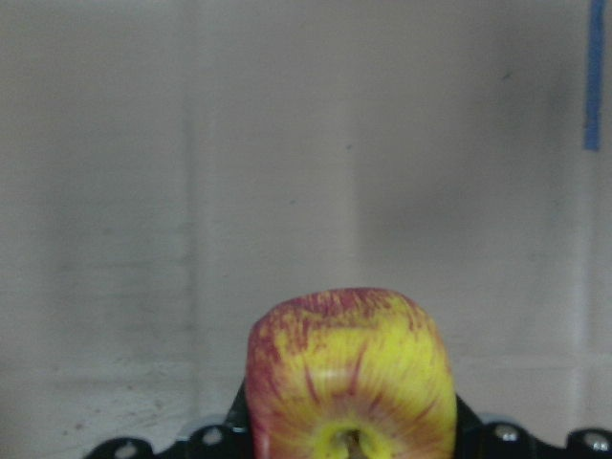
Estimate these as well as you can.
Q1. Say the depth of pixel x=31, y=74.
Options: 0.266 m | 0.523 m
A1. 0.266 m

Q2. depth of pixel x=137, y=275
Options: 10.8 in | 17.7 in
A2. 10.8 in

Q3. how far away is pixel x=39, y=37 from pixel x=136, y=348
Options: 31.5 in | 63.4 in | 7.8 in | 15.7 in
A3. 7.8 in

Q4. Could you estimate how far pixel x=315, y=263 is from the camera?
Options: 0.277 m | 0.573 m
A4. 0.277 m

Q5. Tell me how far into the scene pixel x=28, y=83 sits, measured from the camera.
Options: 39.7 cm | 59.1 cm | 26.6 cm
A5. 26.6 cm

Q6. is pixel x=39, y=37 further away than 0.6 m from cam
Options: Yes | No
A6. No

